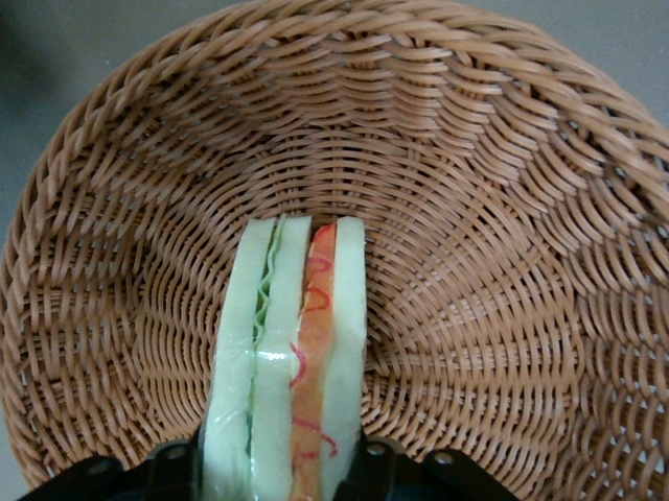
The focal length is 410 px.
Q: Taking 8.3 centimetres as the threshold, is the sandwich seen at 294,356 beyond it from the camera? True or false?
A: true
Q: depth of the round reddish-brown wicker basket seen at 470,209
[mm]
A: About 171 millimetres from the camera.
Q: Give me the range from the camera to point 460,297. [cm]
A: Somewhere near 17.8 centimetres.
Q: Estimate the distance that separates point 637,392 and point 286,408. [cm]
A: I'd say 13.0 centimetres.
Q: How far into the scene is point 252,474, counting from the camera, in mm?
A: Around 115 millimetres.
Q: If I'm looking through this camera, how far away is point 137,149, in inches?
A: Roughly 6.6 inches from the viewpoint.
